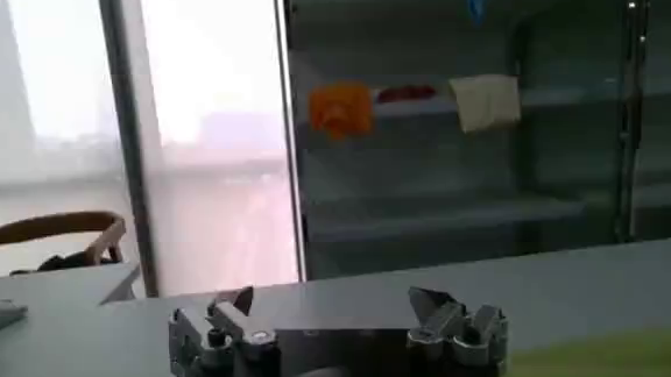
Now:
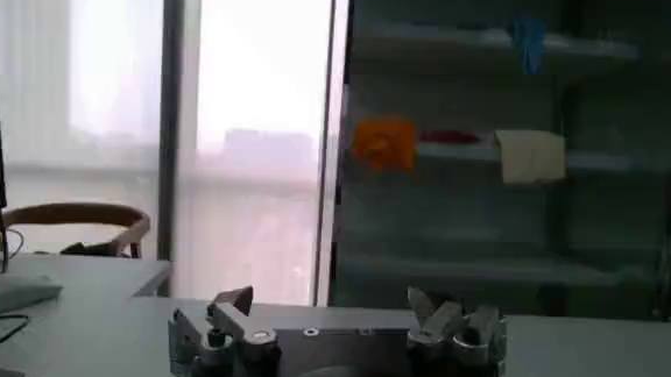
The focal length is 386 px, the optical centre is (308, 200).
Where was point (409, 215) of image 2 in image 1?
[380, 177]
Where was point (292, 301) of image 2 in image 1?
[281, 277]
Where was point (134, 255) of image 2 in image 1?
[114, 258]
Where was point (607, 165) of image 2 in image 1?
[560, 99]
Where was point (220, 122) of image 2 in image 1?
[179, 112]
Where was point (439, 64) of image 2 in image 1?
[387, 20]
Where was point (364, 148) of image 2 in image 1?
[320, 118]
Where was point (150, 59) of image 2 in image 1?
[95, 58]
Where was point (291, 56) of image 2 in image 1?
[239, 33]
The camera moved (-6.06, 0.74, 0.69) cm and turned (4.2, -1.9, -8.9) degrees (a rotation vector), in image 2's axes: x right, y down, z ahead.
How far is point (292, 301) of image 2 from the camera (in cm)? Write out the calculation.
Same point in image 1: (281, 277)
Lens distortion: small
Without the rotation = (281, 277) rotated by (-4.2, 1.9, 8.9) degrees = (279, 302)
Disparity in x = 279 − 292 = -13 px
Pixels from centre = 279 − 308 = -29 px
Depth = (focal length × move right − pixels from centre × move ahead) ÷ disparity = (386 × (-6.06) − (-29) × 0.69) ÷ (-13) = (-2339.16 − (-20.01)) ÷ (-13) = -2319.15 ÷ (-13) = 178.4 cm
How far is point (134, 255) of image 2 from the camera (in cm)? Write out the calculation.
Same point in image 1: (114, 258)
Lens distortion: small
Without the rotation = (114, 258) rotated by (-4.2, 1.9, 8.9) degrees = (119, 256)
Disparity in x = 119 − 134 = -15 px
Pixels from centre = 119 − 308 = -189 px
Depth = (focal length × move right − pixels from centre × move ahead) ÷ disparity = (386 × (-6.06) − (-189) × 0.69) ÷ (-15) = (-2339.16 − (-130.41)) ÷ (-15) = -2208.75 ÷ (-15) = 147.2 cm
